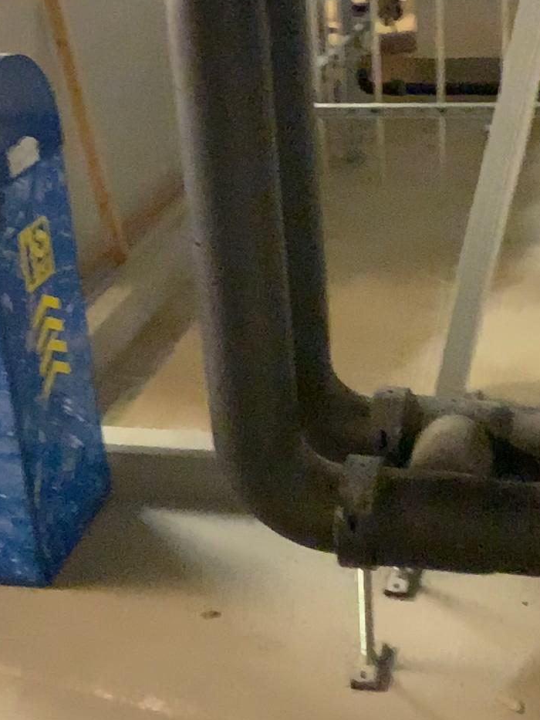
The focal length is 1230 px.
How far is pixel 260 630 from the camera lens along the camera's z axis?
2.45 m

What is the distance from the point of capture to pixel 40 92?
2.40 metres

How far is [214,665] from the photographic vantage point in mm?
2369

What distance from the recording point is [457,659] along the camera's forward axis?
2318 mm

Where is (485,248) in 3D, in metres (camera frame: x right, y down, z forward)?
(0.54, -0.28, 3.03)

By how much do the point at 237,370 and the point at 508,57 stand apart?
1114 millimetres

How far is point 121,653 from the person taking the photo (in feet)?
7.98

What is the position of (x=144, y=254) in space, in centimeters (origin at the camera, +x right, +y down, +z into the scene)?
(-42, -35, 409)

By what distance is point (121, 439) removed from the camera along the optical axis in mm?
2968

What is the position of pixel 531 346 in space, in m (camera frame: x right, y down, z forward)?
(0.76, -0.04, 3.52)

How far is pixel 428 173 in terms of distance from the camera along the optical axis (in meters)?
4.73

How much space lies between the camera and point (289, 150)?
2047 millimetres

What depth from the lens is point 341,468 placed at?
7.30 feet
